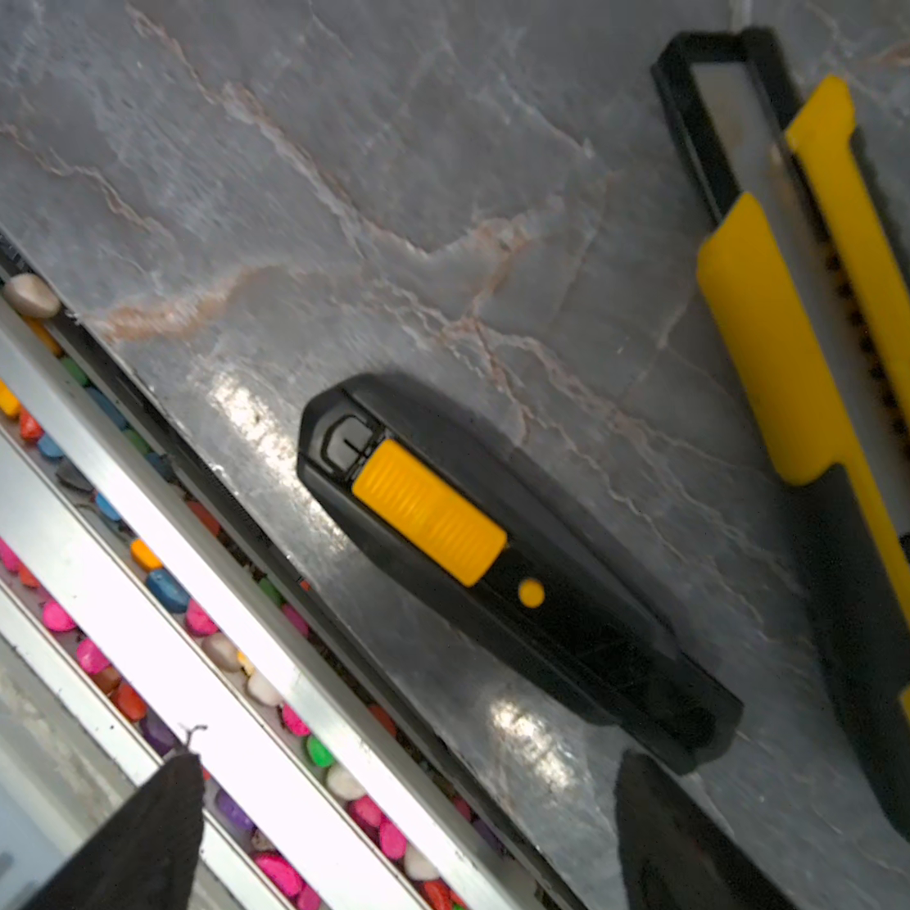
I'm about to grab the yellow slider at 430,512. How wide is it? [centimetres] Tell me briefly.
The yellow slider at 430,512: about 1.4 cm.
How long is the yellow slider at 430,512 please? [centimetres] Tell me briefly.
Maybe 3.1 cm.
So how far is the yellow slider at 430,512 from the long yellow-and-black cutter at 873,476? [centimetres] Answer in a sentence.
I get 8.2 cm.
